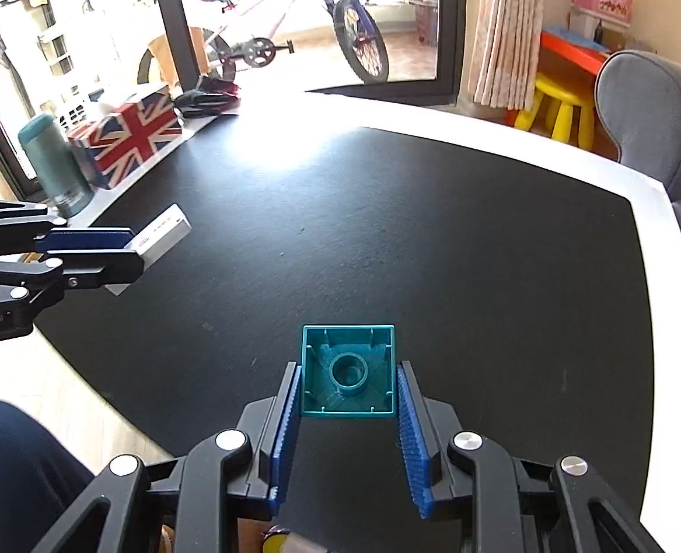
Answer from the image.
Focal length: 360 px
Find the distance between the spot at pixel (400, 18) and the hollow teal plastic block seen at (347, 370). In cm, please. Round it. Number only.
277
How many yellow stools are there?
One yellow stool.
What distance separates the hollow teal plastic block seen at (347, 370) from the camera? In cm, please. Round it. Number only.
12
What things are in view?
A teal block, two grippers, a black and white table, a bottle, a Union Jack box, a bicycle, a yellow stool, a grey chair and a curtain are in view.
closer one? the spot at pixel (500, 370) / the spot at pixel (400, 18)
spot at pixel (500, 370)
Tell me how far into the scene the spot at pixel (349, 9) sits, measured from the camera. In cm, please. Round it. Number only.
133
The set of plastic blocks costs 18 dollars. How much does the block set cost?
The block set costs 18 dollars.
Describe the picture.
A gripper holds a hollow teal block over a black table with a white border, while another gripper at the left holds a small white object and a bicycle stands beyond the glass door.
